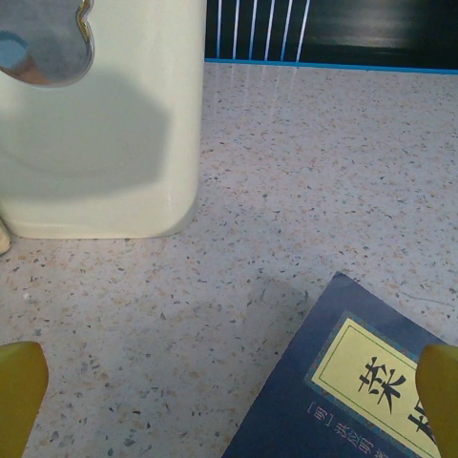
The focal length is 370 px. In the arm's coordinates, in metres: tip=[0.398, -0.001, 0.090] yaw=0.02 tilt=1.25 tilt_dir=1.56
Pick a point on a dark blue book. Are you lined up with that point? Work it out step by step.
Dark blue book: pixel (367, 383)
Going straight down, the gripper lands at: (214, 448)
Gap right in the picture ≈ 0.059 m
Gap up in the picture ≈ 0.019 m
Picture right, in the arm's axes = (cos(yaw), sin(yaw)) = (cos(0.02), sin(0.02)) = (1.000, 0.020)
Picture up, in the arm's axes = (-sin(yaw), cos(yaw)) = (-0.020, 1.000)
Move = gap right * picture right + gap up * picture up = 0.059 * (1.000, 0.020) + 0.019 * (-0.020, 1.000) = (0.059, 0.020) m
New position = tip + move = (0.398, -0.001) + (0.059, 0.020) = (0.457, 0.019) m
Length of the move = sqrt(0.059^2 + 0.020^2) = 0.062 m
Lined up (within 0.02 m)? 0.062 >= 0.02, so no
